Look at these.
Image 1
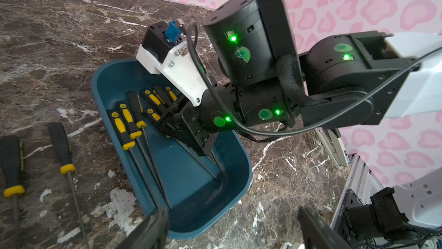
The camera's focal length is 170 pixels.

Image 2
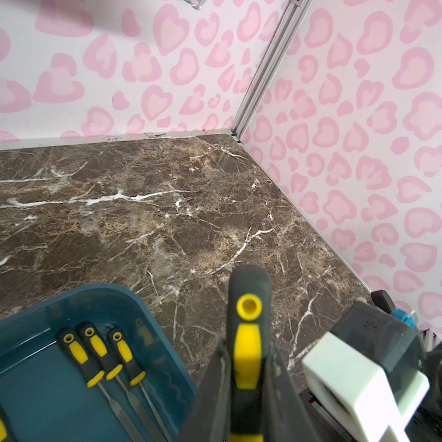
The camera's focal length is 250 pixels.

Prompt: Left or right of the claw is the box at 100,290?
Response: Left

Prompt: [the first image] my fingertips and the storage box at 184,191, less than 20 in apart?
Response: Yes

